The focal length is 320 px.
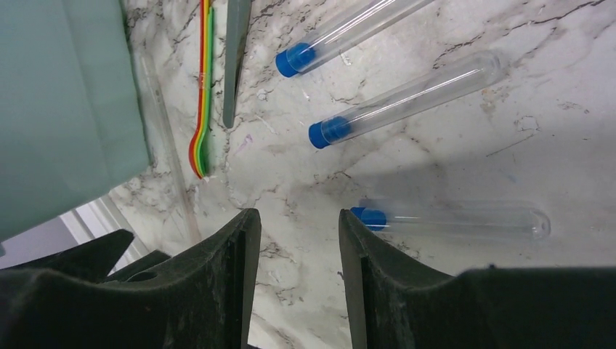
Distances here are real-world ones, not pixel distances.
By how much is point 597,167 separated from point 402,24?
0.085 m

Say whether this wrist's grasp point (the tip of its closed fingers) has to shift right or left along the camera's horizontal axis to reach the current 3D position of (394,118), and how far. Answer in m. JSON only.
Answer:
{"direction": "right", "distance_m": 0.042}

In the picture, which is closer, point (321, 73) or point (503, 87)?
point (503, 87)

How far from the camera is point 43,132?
212mm

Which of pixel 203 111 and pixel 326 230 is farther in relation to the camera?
pixel 203 111

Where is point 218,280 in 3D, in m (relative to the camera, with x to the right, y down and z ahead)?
(-0.024, 0.028, 0.084)

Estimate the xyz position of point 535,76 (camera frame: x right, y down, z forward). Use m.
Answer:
(0.076, -0.034, 0.105)

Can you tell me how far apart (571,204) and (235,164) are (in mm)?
183

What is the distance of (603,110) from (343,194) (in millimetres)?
109

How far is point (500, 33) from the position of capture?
0.349ft

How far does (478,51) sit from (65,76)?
250 mm

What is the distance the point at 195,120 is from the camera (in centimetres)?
23.0

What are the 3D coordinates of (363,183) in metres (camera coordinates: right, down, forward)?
(0.028, 0.004, 0.163)

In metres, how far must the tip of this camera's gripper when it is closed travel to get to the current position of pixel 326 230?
0.047

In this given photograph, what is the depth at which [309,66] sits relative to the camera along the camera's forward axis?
0.486 ft

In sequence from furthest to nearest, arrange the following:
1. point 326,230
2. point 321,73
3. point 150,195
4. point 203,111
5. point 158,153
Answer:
1. point 150,195
2. point 158,153
3. point 203,111
4. point 326,230
5. point 321,73

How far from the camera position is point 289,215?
207mm

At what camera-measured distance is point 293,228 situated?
0.688 feet

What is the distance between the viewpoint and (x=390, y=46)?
130 millimetres

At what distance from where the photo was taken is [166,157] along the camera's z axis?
0.912 feet

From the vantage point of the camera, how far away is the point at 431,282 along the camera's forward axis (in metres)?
0.066

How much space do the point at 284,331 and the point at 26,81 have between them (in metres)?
0.257

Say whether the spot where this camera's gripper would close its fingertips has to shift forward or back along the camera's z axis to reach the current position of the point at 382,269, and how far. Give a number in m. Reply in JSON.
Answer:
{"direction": "back", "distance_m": 0.072}

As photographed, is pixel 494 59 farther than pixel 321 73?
No

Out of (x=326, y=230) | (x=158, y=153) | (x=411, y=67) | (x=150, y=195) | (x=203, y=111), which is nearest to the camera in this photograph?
(x=411, y=67)

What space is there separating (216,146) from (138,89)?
0.331 feet

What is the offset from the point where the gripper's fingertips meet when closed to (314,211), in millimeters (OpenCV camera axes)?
(8, 3, 43)
